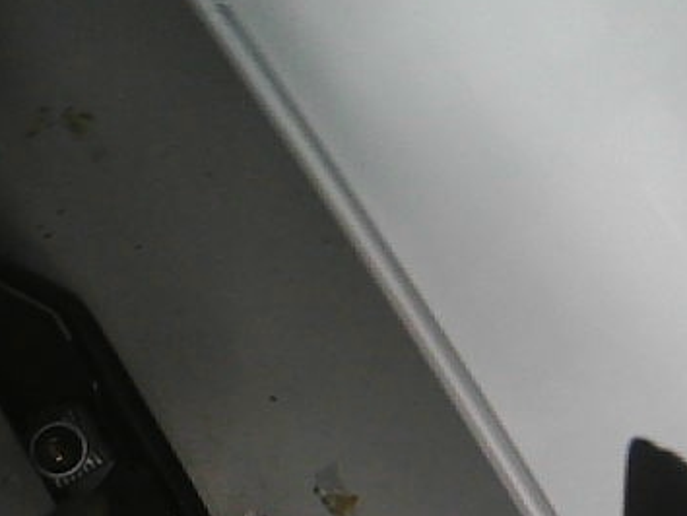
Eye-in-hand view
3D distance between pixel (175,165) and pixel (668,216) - 85cm
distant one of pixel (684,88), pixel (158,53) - Pixel (158,53)
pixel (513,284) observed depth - 37cm
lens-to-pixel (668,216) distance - 31cm
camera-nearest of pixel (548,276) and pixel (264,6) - Pixel (548,276)
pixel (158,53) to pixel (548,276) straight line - 86cm
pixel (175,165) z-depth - 110cm
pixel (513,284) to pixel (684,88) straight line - 11cm
